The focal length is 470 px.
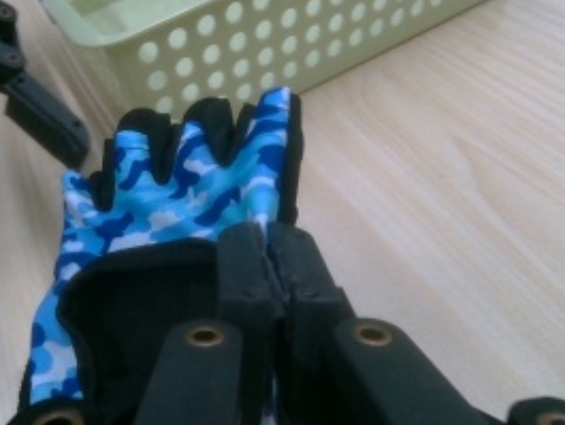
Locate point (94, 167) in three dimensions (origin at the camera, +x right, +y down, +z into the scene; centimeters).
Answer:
(-11.0, -2.6, 25.9)

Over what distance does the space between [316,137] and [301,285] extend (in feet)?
0.64

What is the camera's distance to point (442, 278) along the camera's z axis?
20.8cm

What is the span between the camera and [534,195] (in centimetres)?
23.3

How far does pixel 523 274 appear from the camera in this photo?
20.9 centimetres

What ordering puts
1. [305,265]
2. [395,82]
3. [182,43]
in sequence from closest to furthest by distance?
1. [305,265]
2. [182,43]
3. [395,82]

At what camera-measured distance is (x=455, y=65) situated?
0.965 feet

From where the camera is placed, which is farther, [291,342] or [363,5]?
[363,5]

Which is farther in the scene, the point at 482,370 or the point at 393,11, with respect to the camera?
the point at 393,11

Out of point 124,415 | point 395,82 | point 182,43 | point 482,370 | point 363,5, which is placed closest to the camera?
point 124,415

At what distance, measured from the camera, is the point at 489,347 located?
190mm

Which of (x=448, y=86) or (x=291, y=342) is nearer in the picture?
(x=291, y=342)

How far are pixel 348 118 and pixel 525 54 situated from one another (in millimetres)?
113

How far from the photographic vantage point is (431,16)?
307 millimetres

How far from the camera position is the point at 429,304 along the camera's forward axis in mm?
201

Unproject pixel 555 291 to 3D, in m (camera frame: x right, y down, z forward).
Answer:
(0.109, 0.032, 0.203)

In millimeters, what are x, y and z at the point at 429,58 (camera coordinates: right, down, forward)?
(87, -93, 298)

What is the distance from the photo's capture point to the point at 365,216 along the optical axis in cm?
23.0

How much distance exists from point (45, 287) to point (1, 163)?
10.5cm

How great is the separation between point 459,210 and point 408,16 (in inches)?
5.21

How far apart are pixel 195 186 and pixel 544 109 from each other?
21.5cm

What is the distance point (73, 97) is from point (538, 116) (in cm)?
27.8

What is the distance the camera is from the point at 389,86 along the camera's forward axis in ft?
0.94
